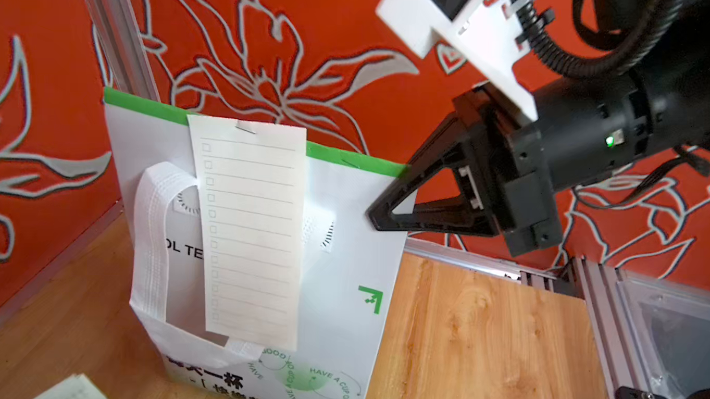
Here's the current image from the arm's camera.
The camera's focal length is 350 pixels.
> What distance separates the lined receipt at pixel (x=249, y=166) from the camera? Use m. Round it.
0.22
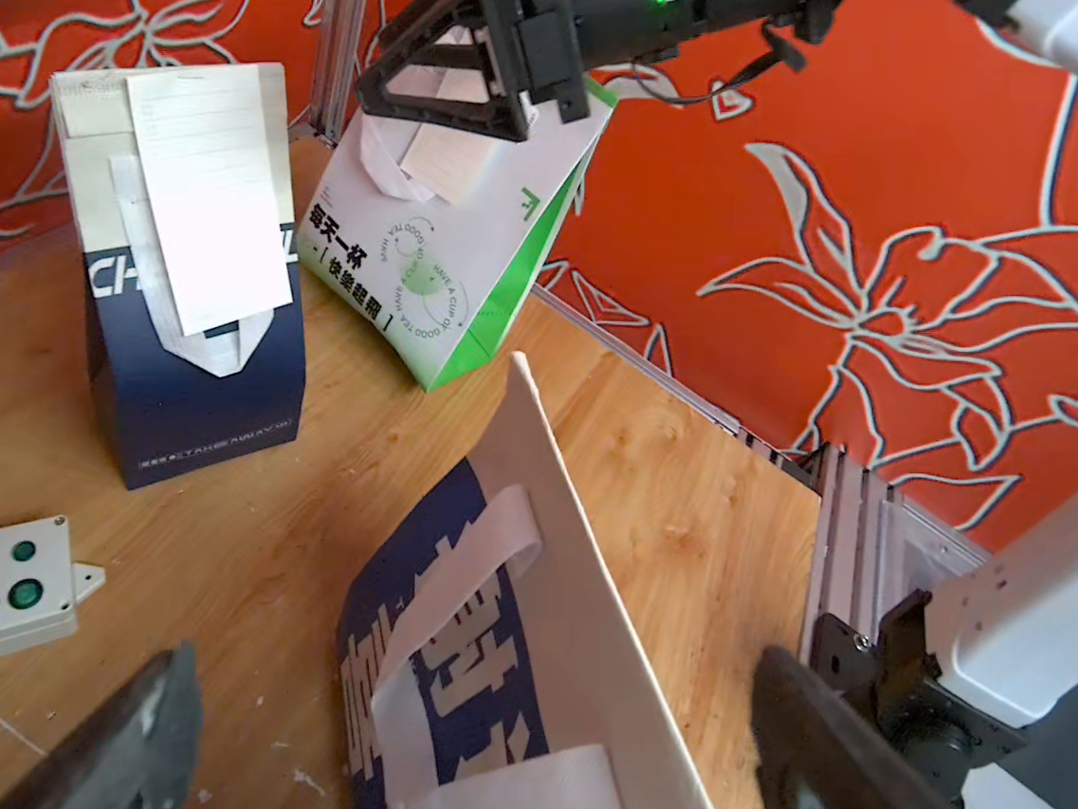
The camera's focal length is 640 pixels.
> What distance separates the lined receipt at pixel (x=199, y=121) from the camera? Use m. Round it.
0.36
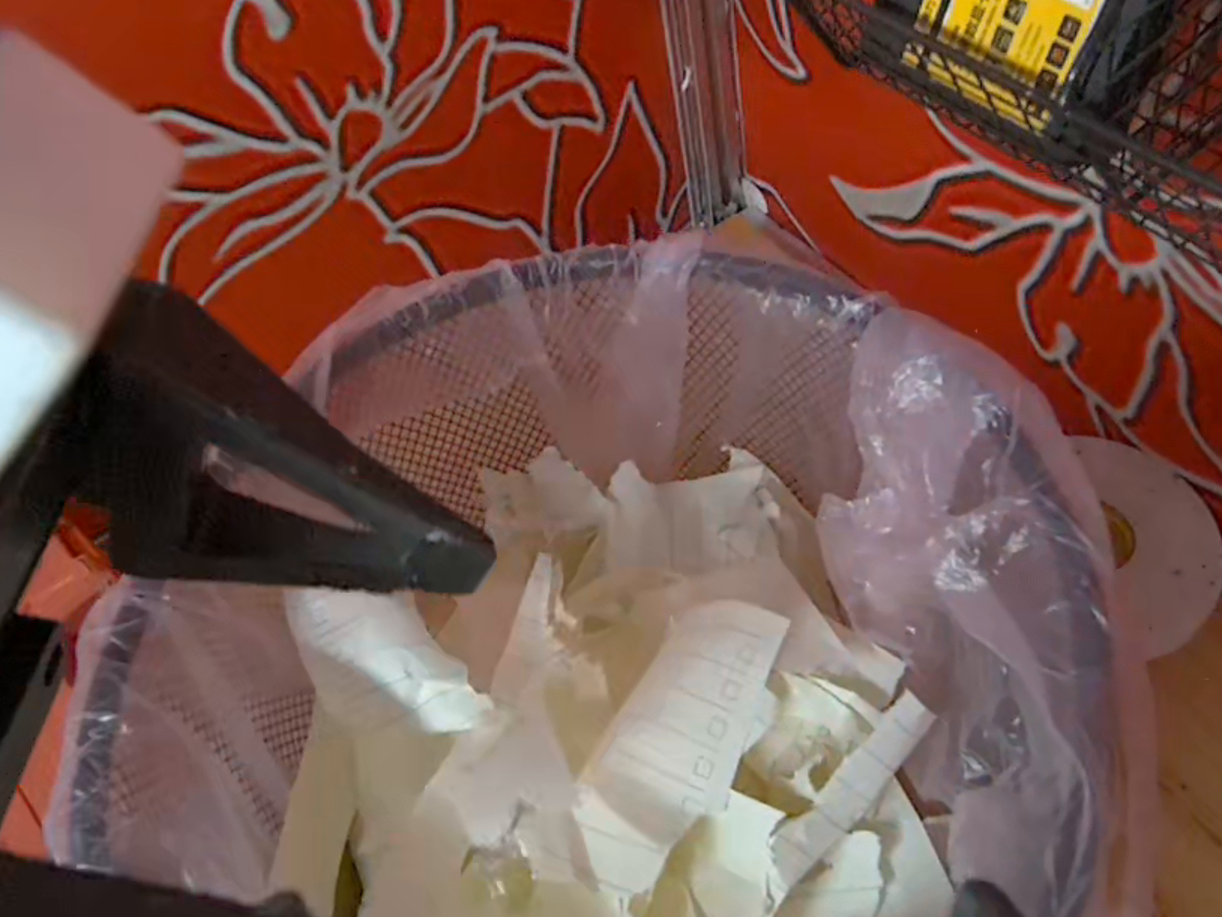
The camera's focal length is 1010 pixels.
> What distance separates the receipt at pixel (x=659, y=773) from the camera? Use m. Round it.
0.26
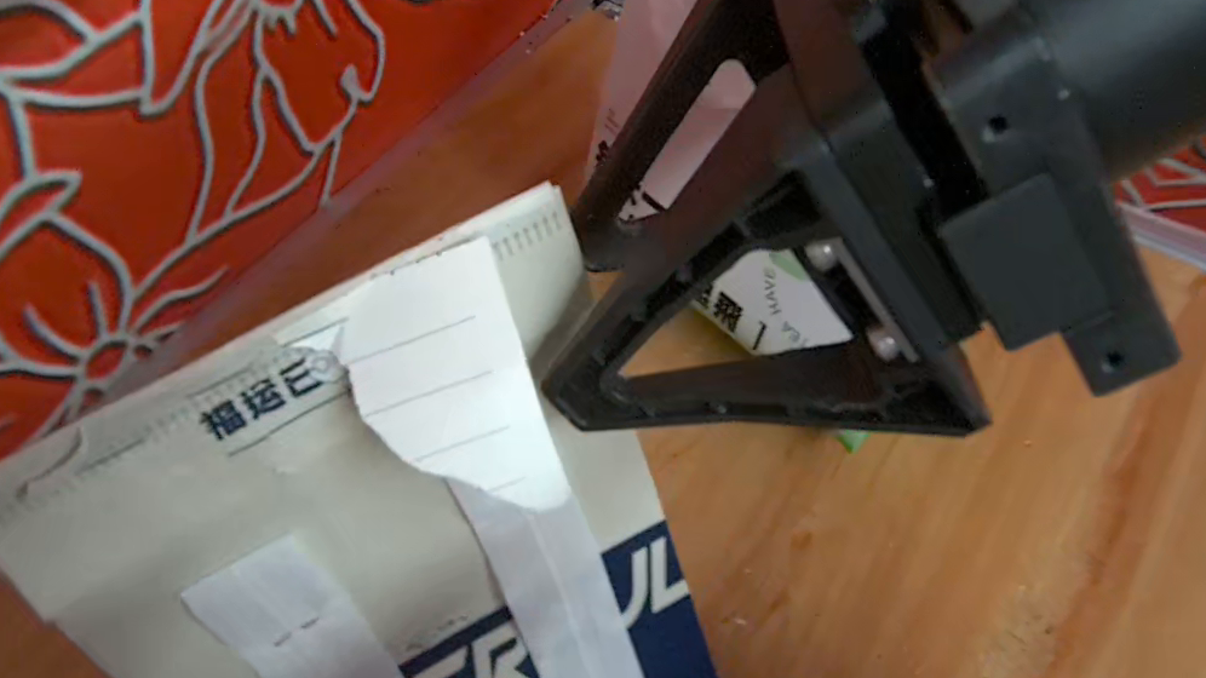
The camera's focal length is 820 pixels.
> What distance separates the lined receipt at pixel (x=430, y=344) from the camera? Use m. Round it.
0.15
